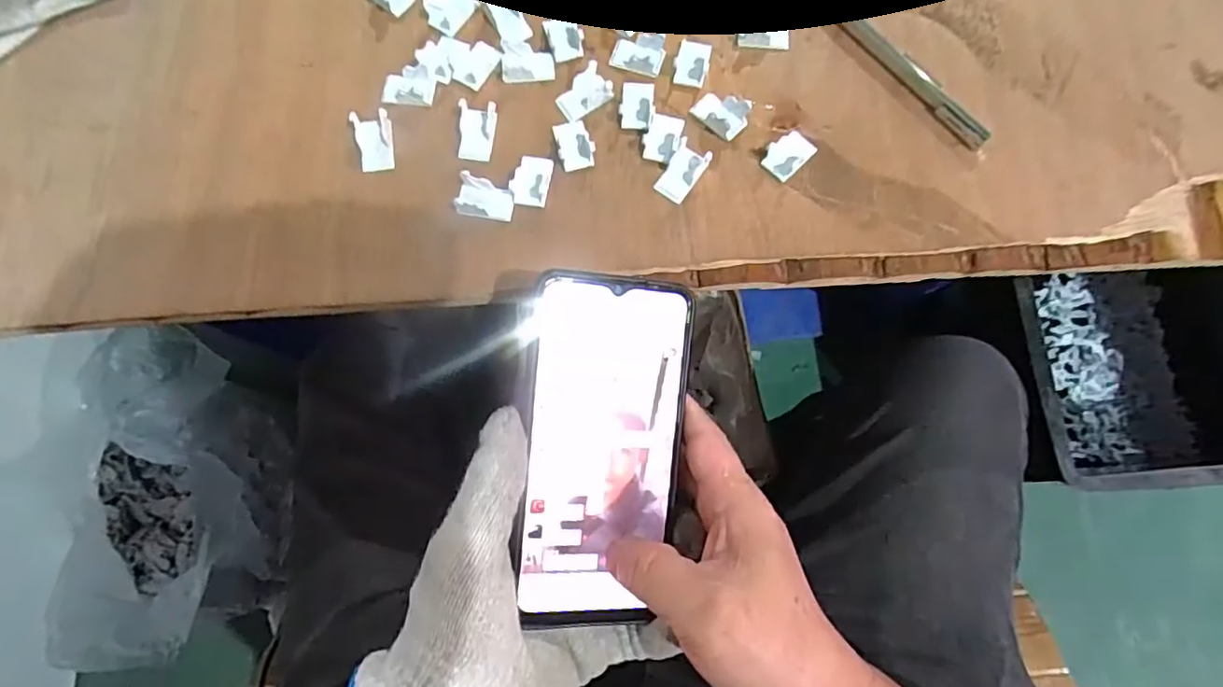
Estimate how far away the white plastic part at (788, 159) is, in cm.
35.1
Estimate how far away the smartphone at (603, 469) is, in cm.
29.8
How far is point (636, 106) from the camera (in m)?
0.36
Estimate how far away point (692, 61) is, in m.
0.36
